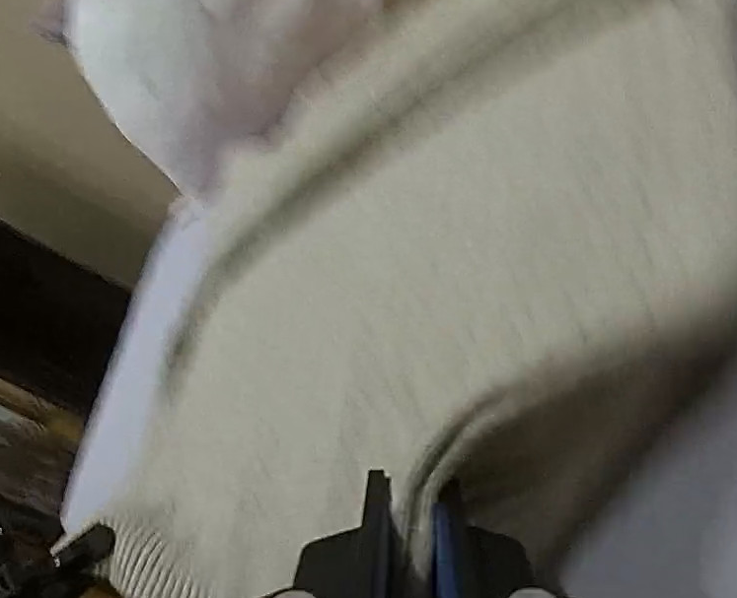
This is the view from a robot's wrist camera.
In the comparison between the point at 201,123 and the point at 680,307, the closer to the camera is the point at 680,307.
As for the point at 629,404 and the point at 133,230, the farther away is the point at 133,230.
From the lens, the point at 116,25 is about 61.0 cm away.
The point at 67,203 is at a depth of 116.5 cm.
